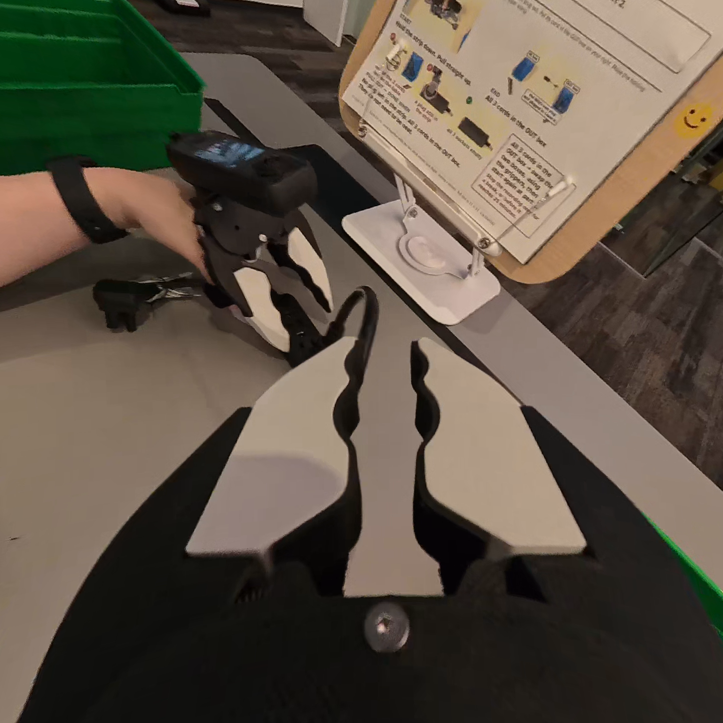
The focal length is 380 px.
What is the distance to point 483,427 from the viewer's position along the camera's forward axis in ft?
0.286

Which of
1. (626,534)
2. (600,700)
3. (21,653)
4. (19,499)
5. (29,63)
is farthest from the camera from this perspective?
(29,63)

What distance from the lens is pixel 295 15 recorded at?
9.772 feet

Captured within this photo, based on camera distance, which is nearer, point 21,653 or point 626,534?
point 626,534

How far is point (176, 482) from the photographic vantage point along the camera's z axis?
0.260 ft

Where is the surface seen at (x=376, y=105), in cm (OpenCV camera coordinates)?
(2.1, -28.2, 42.0)

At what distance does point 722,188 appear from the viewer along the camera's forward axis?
3761 mm

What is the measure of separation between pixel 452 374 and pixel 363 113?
0.427m

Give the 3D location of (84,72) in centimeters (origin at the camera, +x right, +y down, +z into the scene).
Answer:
(-36.4, -38.6, 54.4)

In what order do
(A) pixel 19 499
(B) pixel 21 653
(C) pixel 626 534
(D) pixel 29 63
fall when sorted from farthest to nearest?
(D) pixel 29 63 > (A) pixel 19 499 > (B) pixel 21 653 > (C) pixel 626 534

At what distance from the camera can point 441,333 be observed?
488 mm

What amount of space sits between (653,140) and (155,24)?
9.598 ft

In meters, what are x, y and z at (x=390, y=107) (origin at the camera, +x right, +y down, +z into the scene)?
(0.036, -0.276, 0.412)

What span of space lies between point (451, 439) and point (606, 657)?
46 millimetres

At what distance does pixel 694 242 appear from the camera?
2889 millimetres

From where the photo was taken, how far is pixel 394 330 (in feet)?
1.534

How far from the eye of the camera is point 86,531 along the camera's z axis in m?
0.284

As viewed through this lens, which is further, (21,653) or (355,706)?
(21,653)

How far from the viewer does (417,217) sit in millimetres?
604

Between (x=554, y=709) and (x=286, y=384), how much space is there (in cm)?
8.5

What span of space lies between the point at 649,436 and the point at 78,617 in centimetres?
62.3

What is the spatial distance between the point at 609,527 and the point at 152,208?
14.08 inches

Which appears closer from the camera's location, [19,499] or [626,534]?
[626,534]
